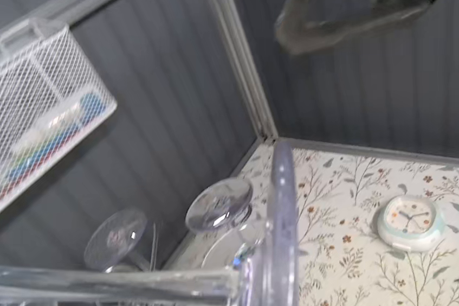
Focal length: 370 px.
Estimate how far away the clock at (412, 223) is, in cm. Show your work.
Real size: about 10.7 cm
Opposite edges: (378, 218), (445, 228)
Apparent size = sqrt((445 - 378)^2 + (228 - 218)^2) = 68 px
Distance = focal length * real size / apparent size = 370 * 10.7 / 68 = 58.2 cm
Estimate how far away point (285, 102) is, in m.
0.921
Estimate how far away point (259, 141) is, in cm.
98.7
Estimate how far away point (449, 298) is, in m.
0.546
